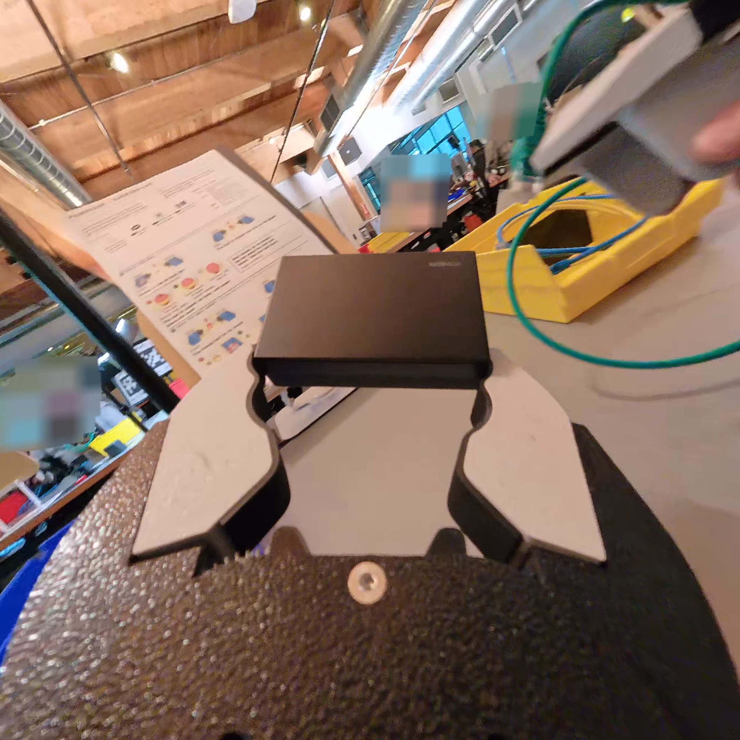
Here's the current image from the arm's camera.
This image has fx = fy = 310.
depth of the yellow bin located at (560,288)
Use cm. Approx. 31.5 cm
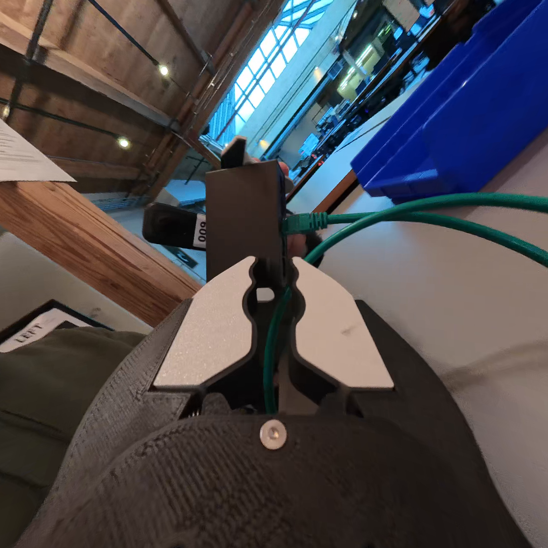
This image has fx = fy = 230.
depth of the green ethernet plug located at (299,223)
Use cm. Approx. 16.4 cm
